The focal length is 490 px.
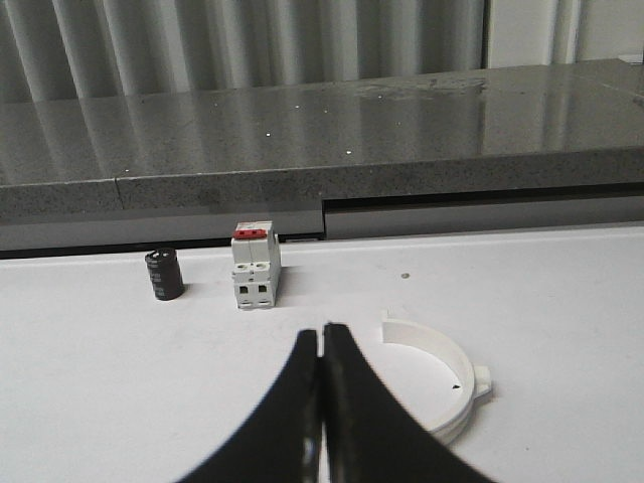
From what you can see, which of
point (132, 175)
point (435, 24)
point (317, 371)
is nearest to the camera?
point (317, 371)

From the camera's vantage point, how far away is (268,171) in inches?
21.54

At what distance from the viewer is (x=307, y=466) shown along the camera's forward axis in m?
0.07

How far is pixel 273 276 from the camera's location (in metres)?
0.48

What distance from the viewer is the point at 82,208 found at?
571 mm

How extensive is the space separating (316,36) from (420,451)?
42.45 inches

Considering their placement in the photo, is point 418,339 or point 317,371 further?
point 418,339

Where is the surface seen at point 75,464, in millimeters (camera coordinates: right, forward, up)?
(-160, 330, -155)

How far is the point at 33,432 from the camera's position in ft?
1.18

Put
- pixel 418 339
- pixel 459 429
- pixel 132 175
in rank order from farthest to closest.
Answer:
pixel 132 175 > pixel 418 339 > pixel 459 429

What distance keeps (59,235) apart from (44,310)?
136 mm

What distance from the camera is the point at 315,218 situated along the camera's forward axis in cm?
59.1

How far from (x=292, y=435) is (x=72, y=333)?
0.46m

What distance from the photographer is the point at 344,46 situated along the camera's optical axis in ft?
3.40

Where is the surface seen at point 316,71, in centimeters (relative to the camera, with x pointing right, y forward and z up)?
(-0.5, 107.9, 34.3)

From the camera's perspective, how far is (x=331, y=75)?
3.539 ft

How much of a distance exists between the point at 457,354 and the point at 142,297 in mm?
321

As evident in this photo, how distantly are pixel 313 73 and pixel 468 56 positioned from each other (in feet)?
1.07

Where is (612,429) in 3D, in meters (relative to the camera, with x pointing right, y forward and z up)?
(0.189, 0.321, -0.128)

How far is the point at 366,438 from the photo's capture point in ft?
0.23

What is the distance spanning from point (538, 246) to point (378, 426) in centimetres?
52.5

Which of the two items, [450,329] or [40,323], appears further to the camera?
[40,323]

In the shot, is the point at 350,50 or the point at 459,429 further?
the point at 350,50
